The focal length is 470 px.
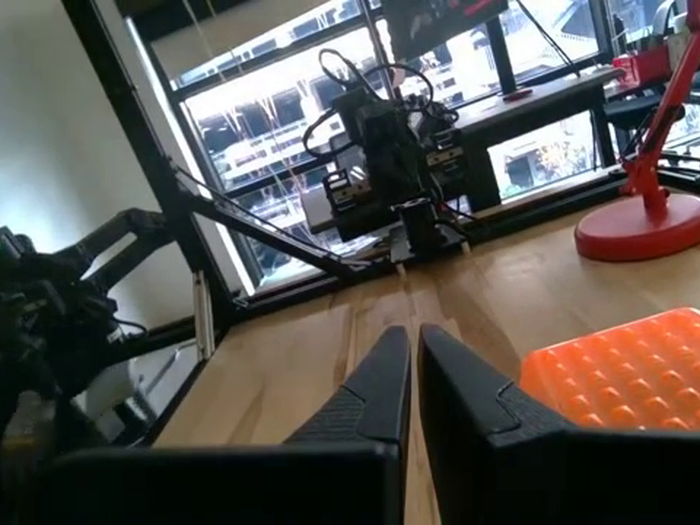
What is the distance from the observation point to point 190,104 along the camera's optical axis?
353.1cm

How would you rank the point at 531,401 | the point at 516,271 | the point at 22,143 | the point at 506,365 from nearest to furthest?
the point at 531,401 < the point at 506,365 < the point at 516,271 < the point at 22,143

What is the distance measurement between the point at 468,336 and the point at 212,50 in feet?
11.748

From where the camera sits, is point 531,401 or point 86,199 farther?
point 86,199

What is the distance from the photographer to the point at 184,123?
3.562 m

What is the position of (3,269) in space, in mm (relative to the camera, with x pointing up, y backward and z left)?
(-10, -726, 526)

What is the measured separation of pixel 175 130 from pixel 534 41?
8.688ft

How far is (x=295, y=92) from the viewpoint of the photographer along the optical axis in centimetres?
346.7

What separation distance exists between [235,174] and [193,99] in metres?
0.616

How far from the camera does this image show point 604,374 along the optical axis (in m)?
0.269

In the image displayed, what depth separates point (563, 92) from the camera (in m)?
1.034

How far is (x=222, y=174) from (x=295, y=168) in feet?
1.851

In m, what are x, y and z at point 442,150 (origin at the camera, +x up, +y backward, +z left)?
(0.143, -0.599, -0.119)

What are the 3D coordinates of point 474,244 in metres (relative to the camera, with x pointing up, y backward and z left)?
(0.029, -0.747, -0.200)

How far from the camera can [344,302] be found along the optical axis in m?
0.719

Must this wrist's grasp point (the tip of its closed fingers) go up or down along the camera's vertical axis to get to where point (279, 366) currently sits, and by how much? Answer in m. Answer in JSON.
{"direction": "down", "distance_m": 0.111}

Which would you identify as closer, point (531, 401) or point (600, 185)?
point (531, 401)

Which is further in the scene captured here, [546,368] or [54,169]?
[54,169]

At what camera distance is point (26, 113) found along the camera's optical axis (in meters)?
3.012

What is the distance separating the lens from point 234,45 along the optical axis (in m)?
3.458

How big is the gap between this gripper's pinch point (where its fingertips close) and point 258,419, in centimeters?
42.0

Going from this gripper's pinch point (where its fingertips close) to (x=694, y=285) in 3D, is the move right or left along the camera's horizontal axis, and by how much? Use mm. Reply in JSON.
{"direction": "right", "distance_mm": 309}

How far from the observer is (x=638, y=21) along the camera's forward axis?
10.361 ft

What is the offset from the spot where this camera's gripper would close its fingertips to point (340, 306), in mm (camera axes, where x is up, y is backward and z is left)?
(-48, -598, 27)

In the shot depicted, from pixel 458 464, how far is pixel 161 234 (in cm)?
94.1

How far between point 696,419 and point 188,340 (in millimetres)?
760

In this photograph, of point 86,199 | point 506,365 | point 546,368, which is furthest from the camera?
point 86,199
